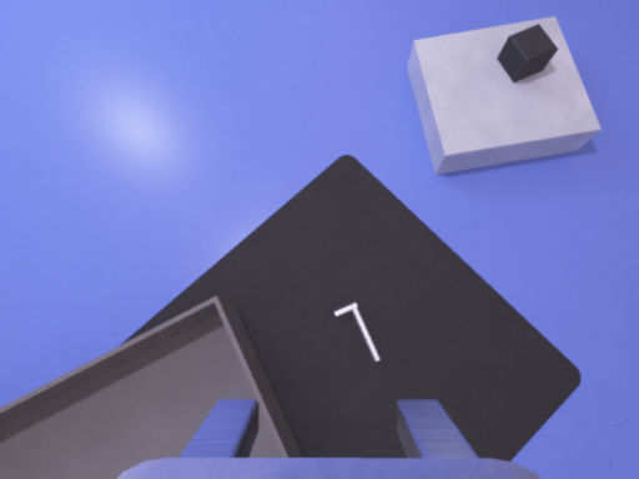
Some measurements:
Operator: So how far is the hex key seen at 361,326 from the point at 608,223?
1) 15.0 cm
2) 23.5 cm
Robot: 2) 23.5 cm
Operator: What depth does the camera see the block seen at 527,53 at?
1) 8.9 cm
2) 20.6 cm
3) 31.4 cm
4) 13.5 cm
Robot: 3) 31.4 cm
Operator: Taking depth into account, what's the distance between the box seen at 493,105 and the point at 587,241?
1) 9.1 cm
2) 22.4 cm
3) 14.3 cm
Robot: 3) 14.3 cm
Operator: how far between the point at 3,150 and the block seen at 527,53
1) 24.0 cm
2) 49.7 cm
Robot: 2) 49.7 cm
Operator: distance camera the box seen at 493,105
1) 67.7 cm
2) 16.6 cm
3) 33.5 cm
4) 8.2 cm
Robot: 3) 33.5 cm
Operator: How much farther away does the point at 3,150 sit than the point at 625,231?
1) 10.9 cm
2) 5.6 cm
Robot: 2) 5.6 cm
Operator: Camera distance of the hex key seen at 361,326?
1) 32.1 cm
2) 57.2 cm
Robot: 1) 32.1 cm
